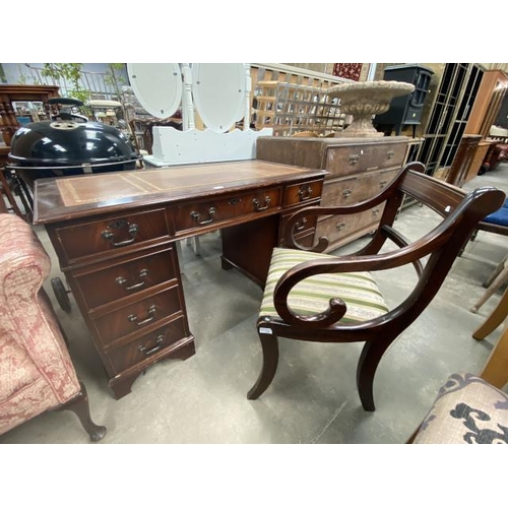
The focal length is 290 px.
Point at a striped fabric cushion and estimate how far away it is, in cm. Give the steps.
Pixel: (323, 289)
Endpoints: (268, 276), (385, 304)
Size in the image = √((385 - 268)² + (304 - 276)²) = 120 px
Physical size ≈ 41.9 cm
Distance = focal length · physical size / size in the image = 290 · 41.9 / 120 = 101.3 cm
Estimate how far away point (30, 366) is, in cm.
80.6
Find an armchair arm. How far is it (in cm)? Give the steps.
Pixel: (348, 267)
Endpoints: (275, 308), (450, 233)
Size in the image = √((450 - 275)² + (308 - 233)²) = 190 px
Physical size ≈ 51.8 cm
Distance = focal length · physical size / size in the image = 290 · 51.8 / 190 = 79.1 cm
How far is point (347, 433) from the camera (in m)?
1.033
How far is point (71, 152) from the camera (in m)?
1.210
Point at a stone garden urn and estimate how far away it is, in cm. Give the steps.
Pixel: (366, 104)
Endpoints: (335, 133), (410, 83)
Size in the image = √((410 - 335)² + (133 - 83)²) = 90 px
Physical size ≈ 54.3 cm
Distance = focal length · physical size / size in the image = 290 · 54.3 / 90 = 175.0 cm
